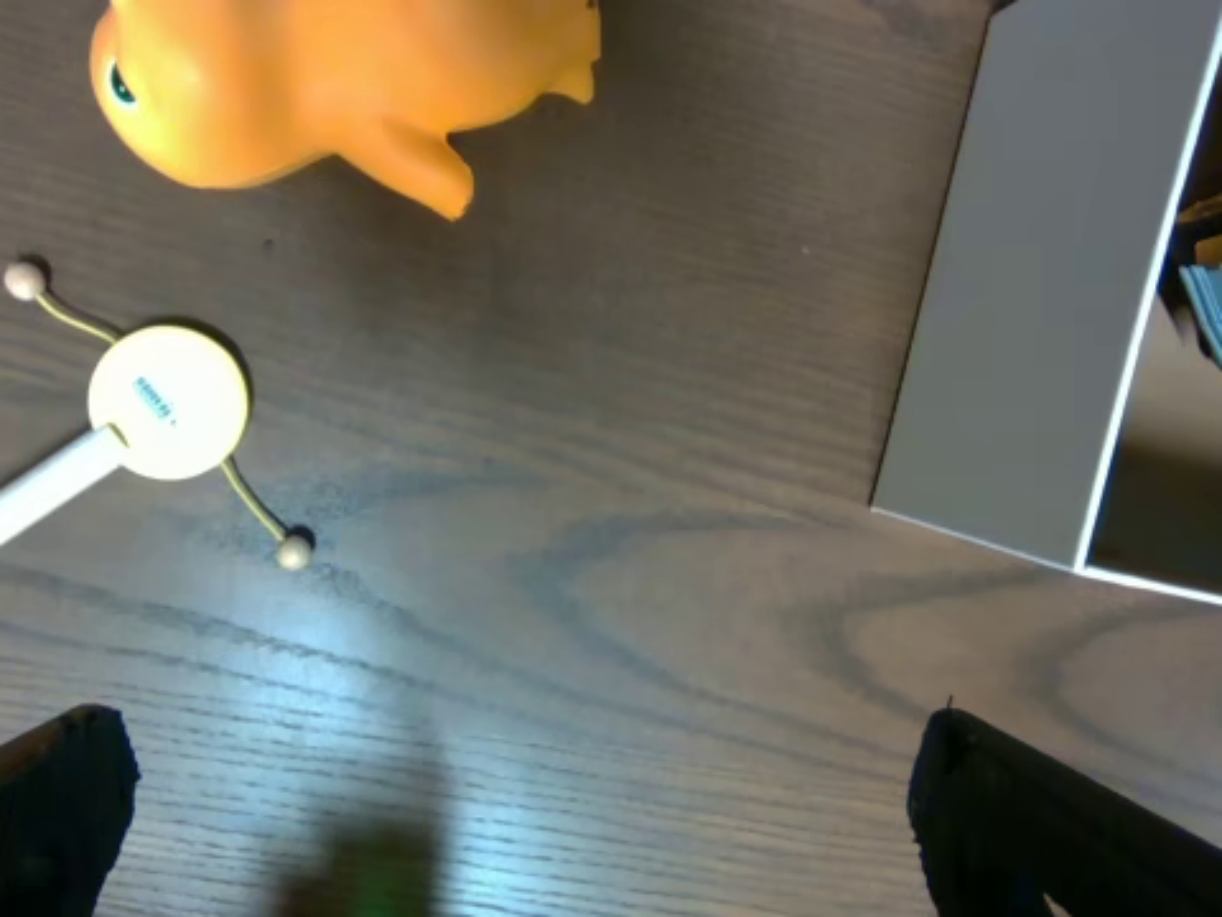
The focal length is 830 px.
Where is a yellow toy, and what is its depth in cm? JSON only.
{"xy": [253, 87], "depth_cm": 21.3}
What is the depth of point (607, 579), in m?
0.30
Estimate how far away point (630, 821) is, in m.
0.31
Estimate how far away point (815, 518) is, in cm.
31.0
